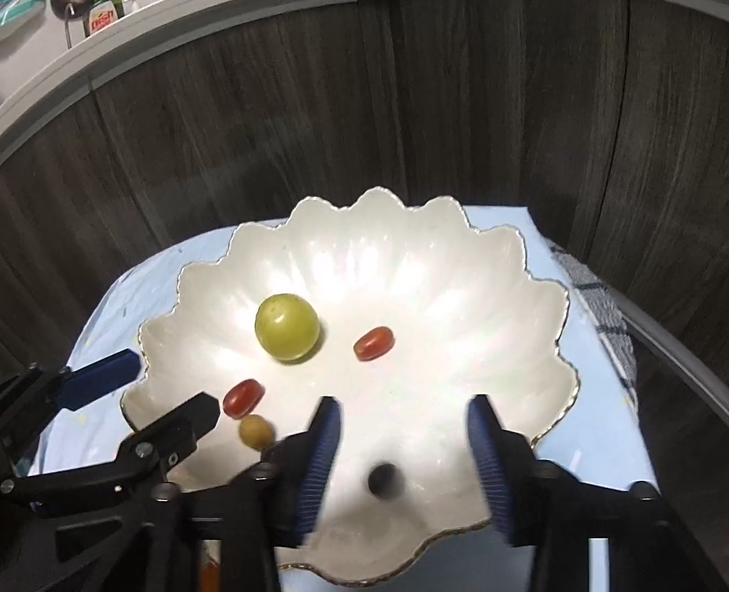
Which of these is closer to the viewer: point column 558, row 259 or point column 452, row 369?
Point column 452, row 369.

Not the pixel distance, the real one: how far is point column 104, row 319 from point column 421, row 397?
39.2 centimeters.

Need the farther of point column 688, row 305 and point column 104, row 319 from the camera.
Point column 104, row 319.

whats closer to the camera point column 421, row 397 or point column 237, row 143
Point column 421, row 397.

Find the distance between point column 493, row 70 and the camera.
31.5 centimeters.

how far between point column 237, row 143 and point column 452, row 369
43.0 centimeters.

